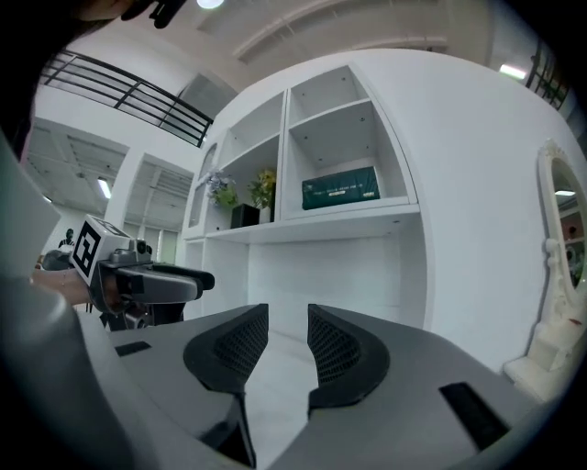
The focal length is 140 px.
Query: What is the true length of the pack, not its size in pixels, in millimeters?
Result: about 156 mm
